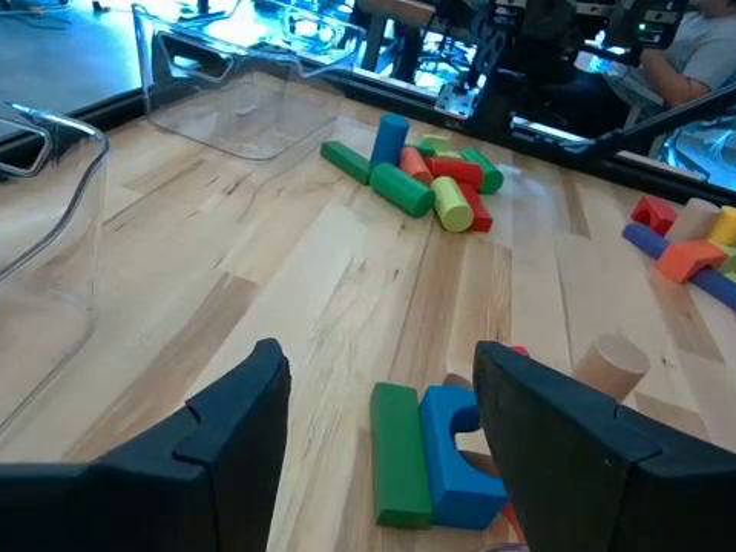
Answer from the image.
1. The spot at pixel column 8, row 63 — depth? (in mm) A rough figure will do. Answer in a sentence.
The spot at pixel column 8, row 63 lies at roughly 2614 mm from the camera.
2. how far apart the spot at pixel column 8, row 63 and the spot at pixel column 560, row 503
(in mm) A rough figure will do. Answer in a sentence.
The spot at pixel column 560, row 503 lies at a distance from the spot at pixel column 8, row 63 of about 3464 mm.
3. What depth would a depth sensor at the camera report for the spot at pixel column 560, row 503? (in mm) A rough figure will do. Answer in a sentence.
The estimated depth of the spot at pixel column 560, row 503 from the camera is 75 mm.
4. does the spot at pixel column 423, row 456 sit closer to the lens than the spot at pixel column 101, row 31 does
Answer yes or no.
Yes.
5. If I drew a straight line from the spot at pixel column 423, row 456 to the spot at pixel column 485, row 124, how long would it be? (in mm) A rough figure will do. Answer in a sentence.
The distance from the spot at pixel column 423, row 456 to the spot at pixel column 485, row 124 is 578 mm.
